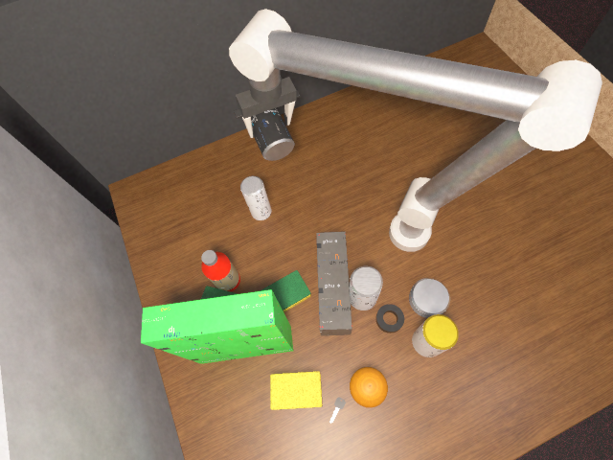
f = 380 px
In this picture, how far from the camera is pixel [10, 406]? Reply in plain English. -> Estimated at 52.2 cm.
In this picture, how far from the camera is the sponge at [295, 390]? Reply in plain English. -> Estimated at 78.0 cm.
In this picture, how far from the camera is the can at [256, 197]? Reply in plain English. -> Estimated at 88.3 cm.
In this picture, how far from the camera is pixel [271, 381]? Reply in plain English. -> Estimated at 79.0 cm.
